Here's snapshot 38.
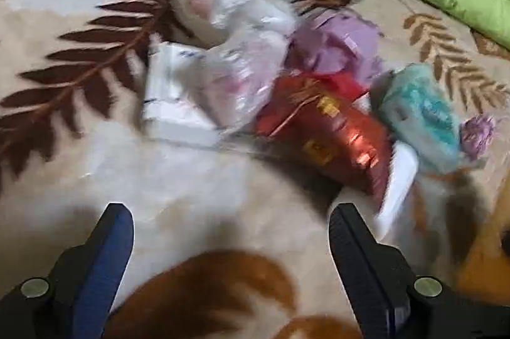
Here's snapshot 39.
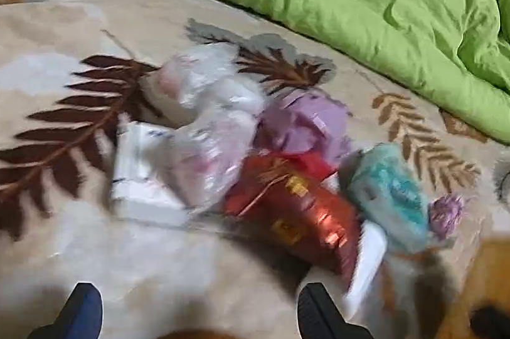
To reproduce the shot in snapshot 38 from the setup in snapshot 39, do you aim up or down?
down

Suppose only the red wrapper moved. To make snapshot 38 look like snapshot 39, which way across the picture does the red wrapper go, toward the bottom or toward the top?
toward the bottom

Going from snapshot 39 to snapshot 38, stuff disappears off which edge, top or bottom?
top

